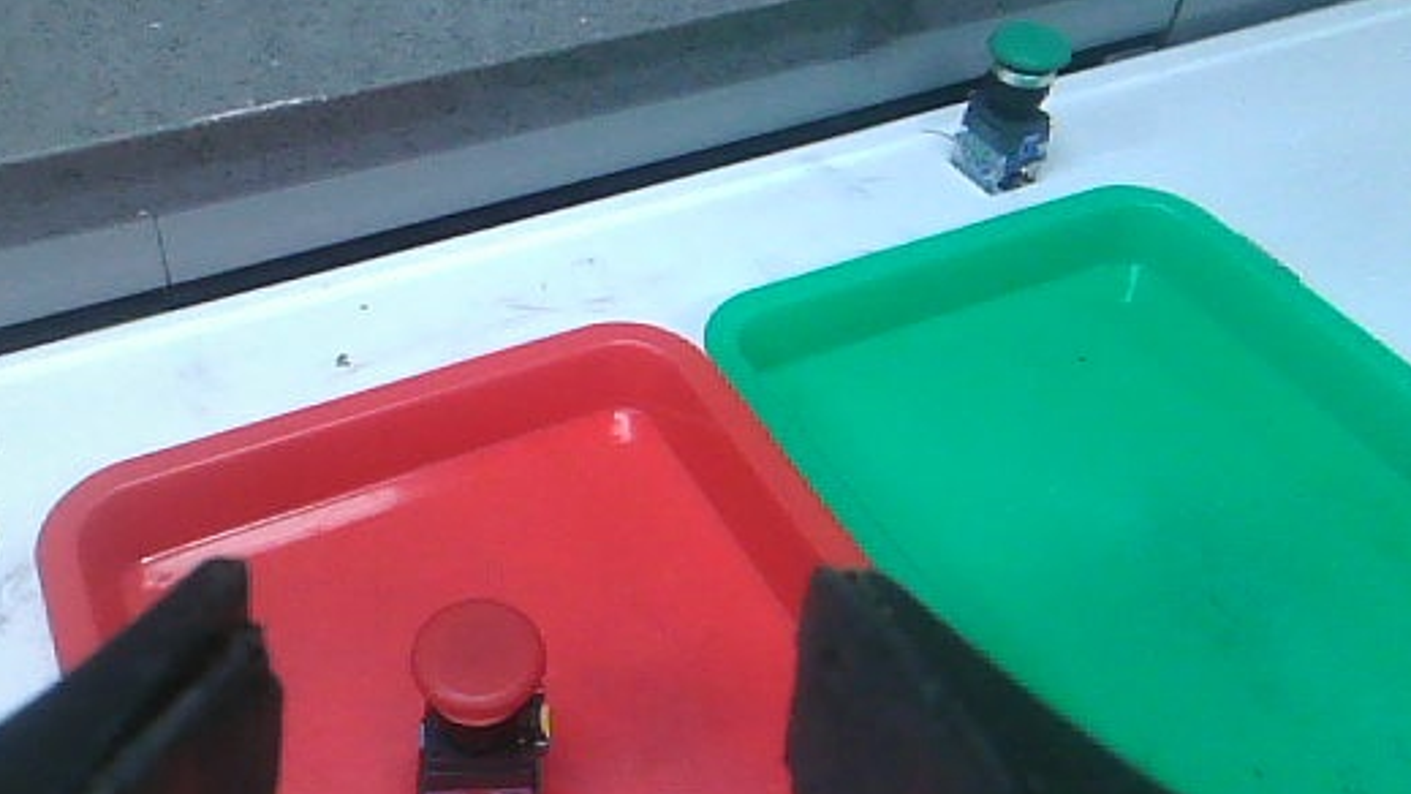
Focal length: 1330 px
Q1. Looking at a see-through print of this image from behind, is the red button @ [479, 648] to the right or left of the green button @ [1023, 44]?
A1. Right

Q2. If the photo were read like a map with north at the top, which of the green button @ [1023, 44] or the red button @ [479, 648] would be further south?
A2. The red button

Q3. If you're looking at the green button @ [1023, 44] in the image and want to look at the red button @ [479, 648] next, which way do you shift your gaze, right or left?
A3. Left

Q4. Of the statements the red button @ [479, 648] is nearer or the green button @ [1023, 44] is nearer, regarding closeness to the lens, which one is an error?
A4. The green button is nearer

